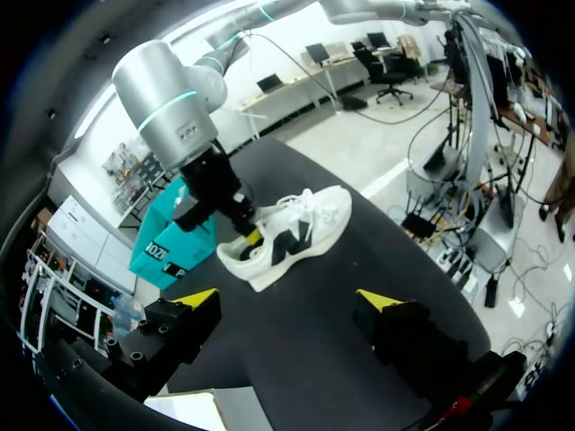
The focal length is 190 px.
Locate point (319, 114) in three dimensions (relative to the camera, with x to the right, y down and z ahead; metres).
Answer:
(0.536, -1.814, 2.858)

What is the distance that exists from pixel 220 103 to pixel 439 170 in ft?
3.68

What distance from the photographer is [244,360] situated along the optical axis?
0.949 ft

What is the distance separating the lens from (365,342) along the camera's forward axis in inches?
9.21

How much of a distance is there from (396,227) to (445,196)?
33.55 inches

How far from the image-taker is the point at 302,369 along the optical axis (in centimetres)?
24.3

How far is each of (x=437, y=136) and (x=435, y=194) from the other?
3.949 feet

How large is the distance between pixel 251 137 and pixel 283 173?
2.83 m

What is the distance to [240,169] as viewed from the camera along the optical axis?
2.681 feet

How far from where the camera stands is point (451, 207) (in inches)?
32.89

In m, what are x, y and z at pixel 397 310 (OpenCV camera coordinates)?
(0.049, 0.040, 0.068)

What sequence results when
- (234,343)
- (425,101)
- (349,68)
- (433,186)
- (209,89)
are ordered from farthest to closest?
(349,68) > (425,101) > (433,186) > (234,343) > (209,89)

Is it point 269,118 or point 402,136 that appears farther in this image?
point 269,118

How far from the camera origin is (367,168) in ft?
5.22

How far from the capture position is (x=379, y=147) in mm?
1692

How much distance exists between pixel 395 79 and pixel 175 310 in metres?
3.17

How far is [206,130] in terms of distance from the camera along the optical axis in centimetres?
20.5

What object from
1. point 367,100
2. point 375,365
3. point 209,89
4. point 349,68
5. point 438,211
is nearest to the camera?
point 375,365

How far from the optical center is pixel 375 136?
71.99 inches

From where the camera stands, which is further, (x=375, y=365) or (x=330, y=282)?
(x=330, y=282)

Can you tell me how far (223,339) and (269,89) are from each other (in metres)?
3.05

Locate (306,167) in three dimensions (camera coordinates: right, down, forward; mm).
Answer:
(60, -169, 588)

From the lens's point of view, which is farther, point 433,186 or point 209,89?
point 433,186
